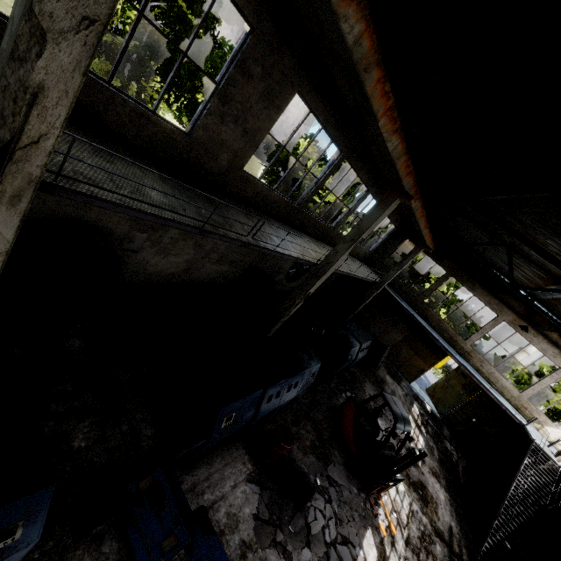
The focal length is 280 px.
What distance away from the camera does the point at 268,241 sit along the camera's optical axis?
8.23 m

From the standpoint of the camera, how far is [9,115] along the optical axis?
2533mm

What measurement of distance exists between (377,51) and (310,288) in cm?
738

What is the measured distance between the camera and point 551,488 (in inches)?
487

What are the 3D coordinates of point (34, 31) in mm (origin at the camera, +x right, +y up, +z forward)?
(-1993, 2021, 2273)

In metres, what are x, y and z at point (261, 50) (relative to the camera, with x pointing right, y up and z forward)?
(-0.42, 5.16, 6.29)

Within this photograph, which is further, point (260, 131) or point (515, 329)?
point (515, 329)

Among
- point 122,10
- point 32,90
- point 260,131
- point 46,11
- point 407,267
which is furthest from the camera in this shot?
point 407,267

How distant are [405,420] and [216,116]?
36.1 feet

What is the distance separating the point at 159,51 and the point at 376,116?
1238 cm

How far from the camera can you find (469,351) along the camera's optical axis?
1894cm

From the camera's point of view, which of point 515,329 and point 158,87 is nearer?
point 158,87

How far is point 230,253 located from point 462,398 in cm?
1917

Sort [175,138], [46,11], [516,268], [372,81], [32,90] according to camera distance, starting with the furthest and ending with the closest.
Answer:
[516,268], [175,138], [372,81], [32,90], [46,11]

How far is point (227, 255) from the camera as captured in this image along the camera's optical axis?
36.5 ft

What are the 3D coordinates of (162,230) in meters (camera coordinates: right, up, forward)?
(-3.50, 1.47, 8.32)

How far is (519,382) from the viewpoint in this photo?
35750 mm

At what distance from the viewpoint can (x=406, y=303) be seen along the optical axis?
20922mm

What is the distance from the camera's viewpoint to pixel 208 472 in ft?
20.9

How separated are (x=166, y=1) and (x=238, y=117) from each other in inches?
451

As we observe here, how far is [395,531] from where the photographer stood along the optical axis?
346 inches

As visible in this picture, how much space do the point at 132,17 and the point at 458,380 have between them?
28.3m

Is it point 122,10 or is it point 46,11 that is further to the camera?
point 122,10
